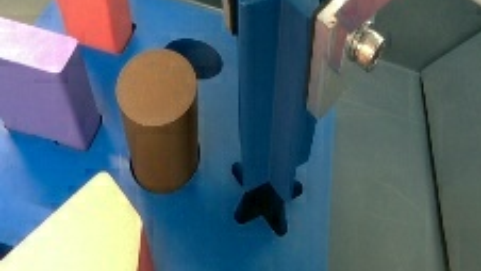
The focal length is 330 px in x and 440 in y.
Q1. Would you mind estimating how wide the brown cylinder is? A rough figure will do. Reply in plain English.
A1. Looks like 0.04 meters.

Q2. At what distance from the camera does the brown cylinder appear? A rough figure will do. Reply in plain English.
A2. It's about 0.17 meters away.

